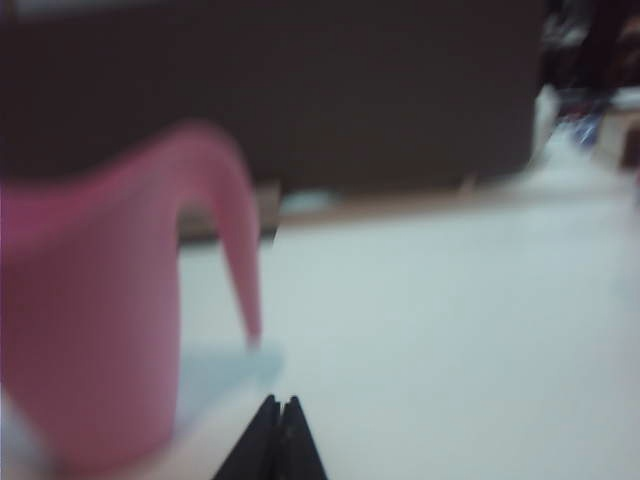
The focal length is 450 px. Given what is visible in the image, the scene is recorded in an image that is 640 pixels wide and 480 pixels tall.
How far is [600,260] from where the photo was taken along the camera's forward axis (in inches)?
20.58

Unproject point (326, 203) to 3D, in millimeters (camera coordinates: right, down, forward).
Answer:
(1, -63, 817)

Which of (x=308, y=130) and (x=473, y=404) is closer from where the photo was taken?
(x=473, y=404)

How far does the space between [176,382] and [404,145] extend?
0.544 m

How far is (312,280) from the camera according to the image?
22.08 inches

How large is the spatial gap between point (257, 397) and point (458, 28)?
587 mm

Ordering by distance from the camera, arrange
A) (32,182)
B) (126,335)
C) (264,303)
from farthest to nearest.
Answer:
(32,182)
(264,303)
(126,335)

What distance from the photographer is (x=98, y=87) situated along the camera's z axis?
2.460 ft

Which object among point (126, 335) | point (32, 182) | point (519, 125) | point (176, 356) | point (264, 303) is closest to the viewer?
point (126, 335)

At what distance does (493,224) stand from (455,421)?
37.2 cm

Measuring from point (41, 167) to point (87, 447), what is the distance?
65.9 centimetres

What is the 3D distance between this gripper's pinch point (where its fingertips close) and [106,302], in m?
0.225

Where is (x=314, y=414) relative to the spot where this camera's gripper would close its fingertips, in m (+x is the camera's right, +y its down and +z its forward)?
(0.000, 0.104, 0.269)

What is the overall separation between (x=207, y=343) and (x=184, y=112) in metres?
0.445

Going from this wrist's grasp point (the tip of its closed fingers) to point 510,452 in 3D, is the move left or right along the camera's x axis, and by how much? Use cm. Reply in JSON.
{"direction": "right", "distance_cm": 13.5}

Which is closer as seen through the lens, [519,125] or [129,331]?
[129,331]

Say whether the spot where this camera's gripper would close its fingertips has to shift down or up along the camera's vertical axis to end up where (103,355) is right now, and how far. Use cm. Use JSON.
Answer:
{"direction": "down", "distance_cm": 3.8}

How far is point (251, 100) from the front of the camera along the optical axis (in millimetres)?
744

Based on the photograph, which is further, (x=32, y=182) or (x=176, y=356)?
(x=32, y=182)

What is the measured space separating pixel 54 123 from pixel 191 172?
0.618 metres

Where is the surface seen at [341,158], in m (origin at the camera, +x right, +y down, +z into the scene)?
(0.027, -0.137, 0.779)

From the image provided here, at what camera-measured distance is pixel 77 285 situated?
267 millimetres

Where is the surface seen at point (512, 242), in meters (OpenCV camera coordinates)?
(0.241, 0.005, 0.588)

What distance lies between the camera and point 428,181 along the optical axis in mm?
787

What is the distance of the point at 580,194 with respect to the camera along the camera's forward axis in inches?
27.95

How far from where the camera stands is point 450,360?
401mm

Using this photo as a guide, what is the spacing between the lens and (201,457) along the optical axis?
34.2cm
